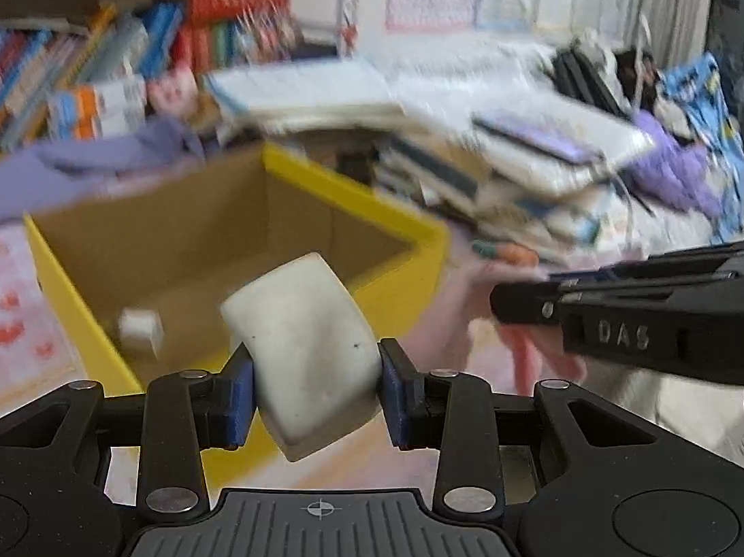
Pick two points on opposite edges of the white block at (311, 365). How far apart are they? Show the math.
Physical size ≈ 5.2 cm
Endpoints: (264, 275), (347, 433)
Apparent size = sqrt((347 - 264)^2 + (433 - 275)^2) = 178 px
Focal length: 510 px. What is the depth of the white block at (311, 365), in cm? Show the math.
Depth = focal length * physical size / apparent size = 510 * 5.2 / 178 = 14.9 cm
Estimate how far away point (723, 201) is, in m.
2.106
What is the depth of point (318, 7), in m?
1.087
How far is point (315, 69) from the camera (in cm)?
81.0
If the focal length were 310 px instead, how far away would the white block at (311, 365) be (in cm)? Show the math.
Depth = focal length * physical size / apparent size = 310 * 5.2 / 178 = 9.1 cm
